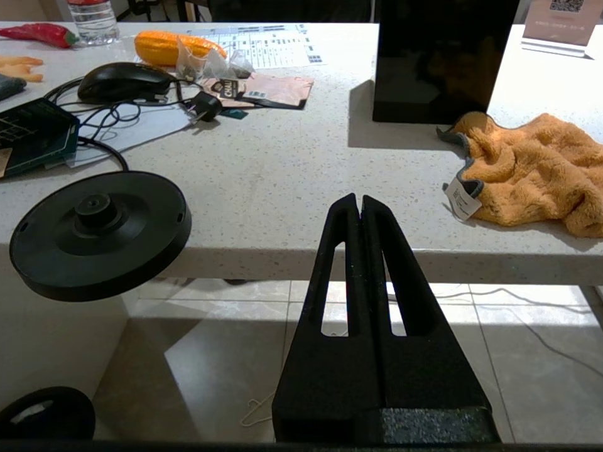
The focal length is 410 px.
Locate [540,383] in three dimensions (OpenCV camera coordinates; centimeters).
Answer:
(65.5, 43.2, 108.8)

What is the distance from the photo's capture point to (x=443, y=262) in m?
0.342

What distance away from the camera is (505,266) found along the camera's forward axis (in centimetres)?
33.8

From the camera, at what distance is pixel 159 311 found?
4.499 feet

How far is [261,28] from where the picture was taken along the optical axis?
29.99 inches

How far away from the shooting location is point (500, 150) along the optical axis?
0.401 meters

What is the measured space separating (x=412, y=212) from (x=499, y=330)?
1028 mm

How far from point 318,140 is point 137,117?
0.758 ft

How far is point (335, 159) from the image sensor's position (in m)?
0.440

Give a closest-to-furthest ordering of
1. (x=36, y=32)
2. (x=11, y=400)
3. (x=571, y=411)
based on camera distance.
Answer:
(x=36, y=32)
(x=11, y=400)
(x=571, y=411)

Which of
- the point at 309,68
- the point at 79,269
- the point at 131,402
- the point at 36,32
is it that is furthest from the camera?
the point at 131,402

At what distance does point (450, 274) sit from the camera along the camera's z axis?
349 mm

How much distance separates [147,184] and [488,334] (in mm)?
1135

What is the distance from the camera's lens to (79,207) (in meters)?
0.347

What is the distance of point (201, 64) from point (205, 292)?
3.092ft

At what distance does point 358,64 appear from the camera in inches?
25.10

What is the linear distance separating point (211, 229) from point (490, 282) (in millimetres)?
248

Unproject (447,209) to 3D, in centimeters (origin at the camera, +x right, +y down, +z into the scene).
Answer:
(13.3, -1.6, 37.0)

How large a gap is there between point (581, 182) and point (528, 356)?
1.016 meters

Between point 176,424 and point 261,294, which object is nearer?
point 176,424

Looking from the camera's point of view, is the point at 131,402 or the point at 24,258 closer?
the point at 24,258

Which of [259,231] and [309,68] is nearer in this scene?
[259,231]

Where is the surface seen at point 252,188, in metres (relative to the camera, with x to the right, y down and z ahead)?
(-0.048, -0.038, 0.406)
